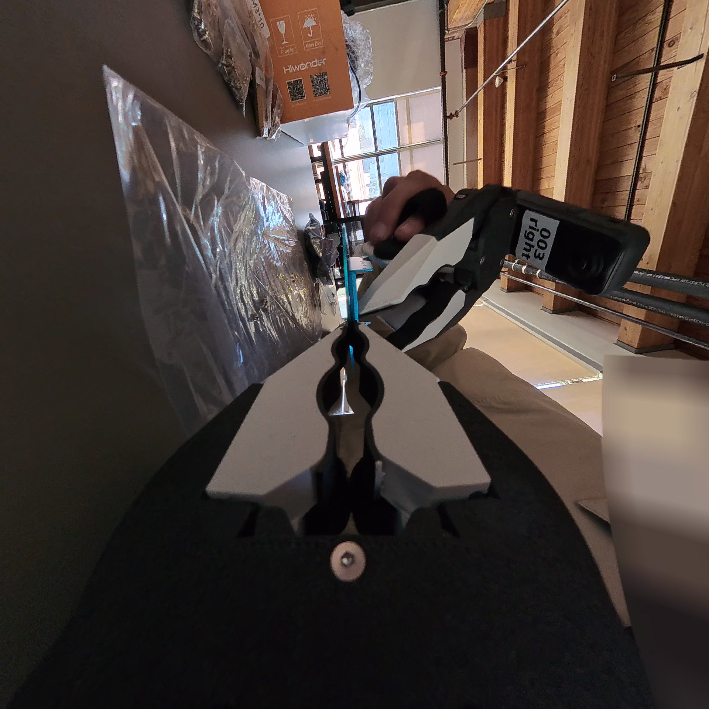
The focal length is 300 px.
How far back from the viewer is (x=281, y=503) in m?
0.065

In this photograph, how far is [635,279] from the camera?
7.374ft

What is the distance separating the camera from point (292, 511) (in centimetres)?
6.9

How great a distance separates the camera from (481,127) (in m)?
4.816

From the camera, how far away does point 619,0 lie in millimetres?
2635

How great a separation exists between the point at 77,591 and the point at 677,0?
13.860 ft

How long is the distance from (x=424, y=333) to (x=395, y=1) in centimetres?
704.9

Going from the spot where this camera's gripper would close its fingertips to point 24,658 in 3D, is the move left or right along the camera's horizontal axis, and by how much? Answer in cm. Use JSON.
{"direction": "left", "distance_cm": 5.7}

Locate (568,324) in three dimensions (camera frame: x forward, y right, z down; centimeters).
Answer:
(347.9, 250.7, -35.6)

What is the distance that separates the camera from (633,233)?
172mm

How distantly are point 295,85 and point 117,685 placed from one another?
40.0 centimetres

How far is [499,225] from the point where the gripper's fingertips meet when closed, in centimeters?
14.4

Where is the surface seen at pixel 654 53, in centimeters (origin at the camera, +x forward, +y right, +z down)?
(232.5, 234.8, -235.1)

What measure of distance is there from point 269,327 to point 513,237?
20.4 centimetres

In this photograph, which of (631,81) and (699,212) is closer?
(699,212)

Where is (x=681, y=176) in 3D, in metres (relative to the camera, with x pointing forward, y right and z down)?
(2.112, 2.319, -1.265)

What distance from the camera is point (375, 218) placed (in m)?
0.242

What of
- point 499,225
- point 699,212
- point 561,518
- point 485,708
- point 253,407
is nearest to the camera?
point 485,708

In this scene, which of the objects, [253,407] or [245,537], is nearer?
[245,537]

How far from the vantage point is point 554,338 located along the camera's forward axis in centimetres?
315.3

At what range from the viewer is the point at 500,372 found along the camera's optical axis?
15.56 inches

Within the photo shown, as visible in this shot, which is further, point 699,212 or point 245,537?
point 699,212

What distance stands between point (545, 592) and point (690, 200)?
11.224ft

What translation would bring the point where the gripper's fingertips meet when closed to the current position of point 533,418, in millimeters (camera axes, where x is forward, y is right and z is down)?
(178, 199, 86)

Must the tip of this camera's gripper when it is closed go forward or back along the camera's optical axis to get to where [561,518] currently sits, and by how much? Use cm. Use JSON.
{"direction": "back", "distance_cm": 9.3}

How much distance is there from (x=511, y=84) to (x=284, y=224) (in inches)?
211.20

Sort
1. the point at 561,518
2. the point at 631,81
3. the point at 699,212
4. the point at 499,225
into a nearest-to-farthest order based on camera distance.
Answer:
the point at 561,518 < the point at 499,225 < the point at 699,212 < the point at 631,81
